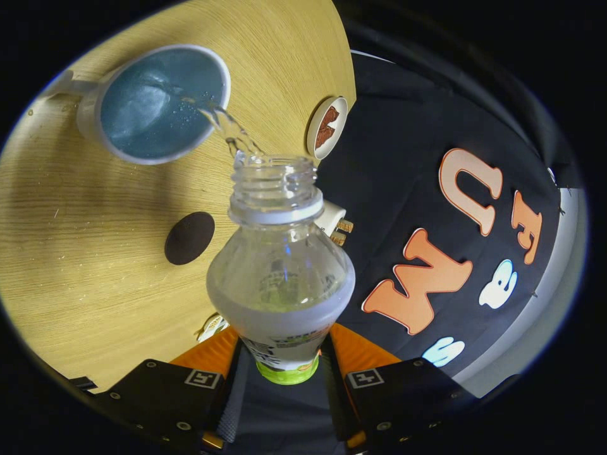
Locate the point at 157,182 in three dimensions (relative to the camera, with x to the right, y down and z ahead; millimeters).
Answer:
(-175, -66, 201)

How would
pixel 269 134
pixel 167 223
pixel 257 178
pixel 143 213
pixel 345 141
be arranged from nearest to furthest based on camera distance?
pixel 257 178 < pixel 143 213 < pixel 167 223 < pixel 269 134 < pixel 345 141

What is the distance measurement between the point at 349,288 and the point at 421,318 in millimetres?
694

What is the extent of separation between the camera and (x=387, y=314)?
58.7 centimetres

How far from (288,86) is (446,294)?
0.791 m

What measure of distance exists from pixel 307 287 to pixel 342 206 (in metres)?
0.599

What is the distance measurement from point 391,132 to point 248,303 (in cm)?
78.3

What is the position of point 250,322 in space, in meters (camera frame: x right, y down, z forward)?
(-0.020, 0.041, 0.069)

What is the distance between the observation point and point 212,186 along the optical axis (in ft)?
0.985

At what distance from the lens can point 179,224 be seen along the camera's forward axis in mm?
273

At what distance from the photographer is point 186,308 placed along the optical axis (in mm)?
382

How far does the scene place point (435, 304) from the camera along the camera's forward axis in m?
0.552

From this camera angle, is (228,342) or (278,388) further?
(278,388)

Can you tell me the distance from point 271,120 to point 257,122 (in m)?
0.040

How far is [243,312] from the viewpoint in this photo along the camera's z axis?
69 mm

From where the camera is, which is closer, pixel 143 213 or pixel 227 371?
pixel 227 371

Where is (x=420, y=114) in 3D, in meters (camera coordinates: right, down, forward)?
(0.468, -0.510, 0.599)

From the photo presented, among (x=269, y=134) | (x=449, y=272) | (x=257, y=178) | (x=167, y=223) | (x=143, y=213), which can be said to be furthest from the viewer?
(x=449, y=272)

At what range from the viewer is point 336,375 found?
75mm

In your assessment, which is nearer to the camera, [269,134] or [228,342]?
[228,342]

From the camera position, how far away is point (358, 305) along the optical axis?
613 mm

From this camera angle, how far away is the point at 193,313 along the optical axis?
411mm

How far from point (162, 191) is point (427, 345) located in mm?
920
